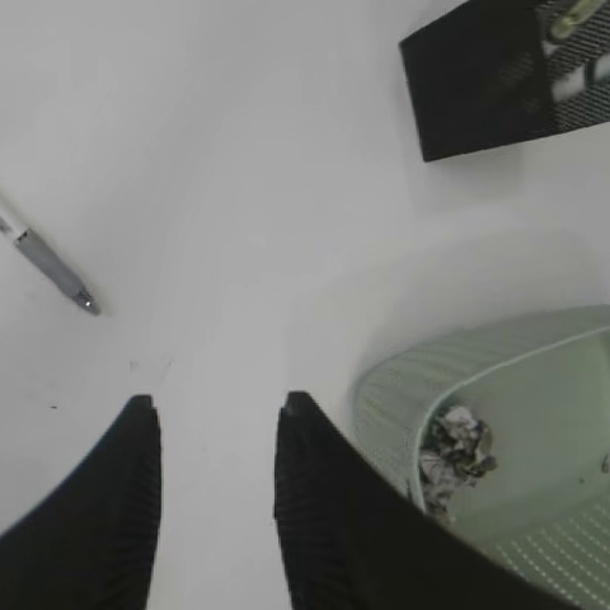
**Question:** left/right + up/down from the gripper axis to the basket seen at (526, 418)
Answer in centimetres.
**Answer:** right 19.7 centimetres, then down 16.8 centimetres

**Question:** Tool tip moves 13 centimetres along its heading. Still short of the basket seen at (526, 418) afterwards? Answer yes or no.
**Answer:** yes

